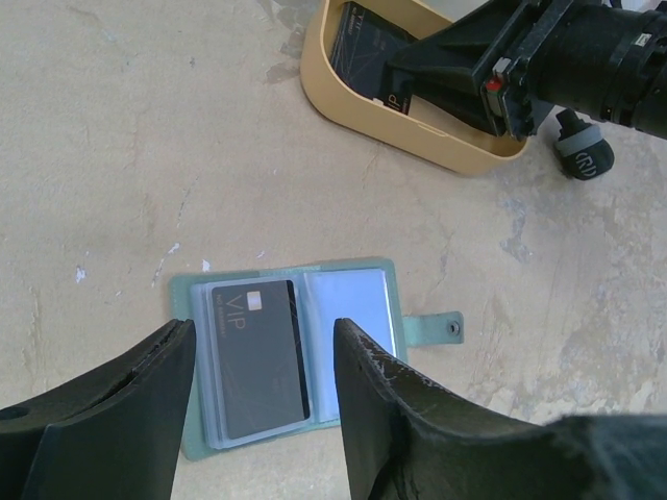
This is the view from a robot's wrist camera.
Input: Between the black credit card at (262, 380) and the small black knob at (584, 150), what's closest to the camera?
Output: Of the black credit card at (262, 380) and the small black knob at (584, 150), nearest the camera position is the black credit card.
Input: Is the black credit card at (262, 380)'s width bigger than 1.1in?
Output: Yep.
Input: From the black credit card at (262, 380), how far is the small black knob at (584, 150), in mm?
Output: The straight-line distance between the black credit card at (262, 380) and the small black knob at (584, 150) is 358mm.
